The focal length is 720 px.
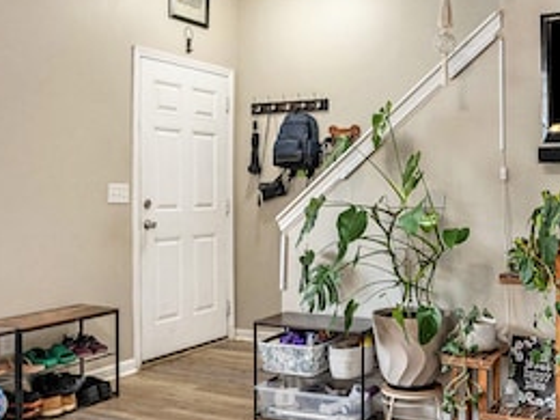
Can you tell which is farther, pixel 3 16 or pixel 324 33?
pixel 324 33

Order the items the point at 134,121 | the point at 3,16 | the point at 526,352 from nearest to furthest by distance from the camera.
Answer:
the point at 526,352 → the point at 3,16 → the point at 134,121

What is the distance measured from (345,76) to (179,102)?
1185 millimetres

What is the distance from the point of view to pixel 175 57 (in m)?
5.24

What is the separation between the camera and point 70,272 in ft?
15.0

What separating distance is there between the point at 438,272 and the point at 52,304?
2.26 meters

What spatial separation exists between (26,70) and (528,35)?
275 centimetres

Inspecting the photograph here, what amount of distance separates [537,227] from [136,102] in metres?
2.89

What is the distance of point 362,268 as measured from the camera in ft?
12.3

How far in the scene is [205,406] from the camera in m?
4.11

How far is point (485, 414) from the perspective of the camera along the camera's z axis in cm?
317

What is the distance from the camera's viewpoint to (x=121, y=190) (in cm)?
488

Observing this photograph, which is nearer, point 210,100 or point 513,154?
point 513,154

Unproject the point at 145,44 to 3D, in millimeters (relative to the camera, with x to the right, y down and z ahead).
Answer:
(-859, -1103, 5021)

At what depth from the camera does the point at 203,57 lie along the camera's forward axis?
550 centimetres

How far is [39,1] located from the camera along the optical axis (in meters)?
4.37

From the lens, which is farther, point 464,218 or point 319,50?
point 319,50

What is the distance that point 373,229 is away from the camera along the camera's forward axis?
12.2 ft

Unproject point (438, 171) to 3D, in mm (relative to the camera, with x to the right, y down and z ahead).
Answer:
(806, -197, 3590)

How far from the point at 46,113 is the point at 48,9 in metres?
0.59

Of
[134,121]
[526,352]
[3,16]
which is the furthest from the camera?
[134,121]

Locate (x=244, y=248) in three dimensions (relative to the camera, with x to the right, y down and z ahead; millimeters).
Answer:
(-247, 299, 5798)

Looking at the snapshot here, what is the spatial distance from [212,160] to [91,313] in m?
1.68
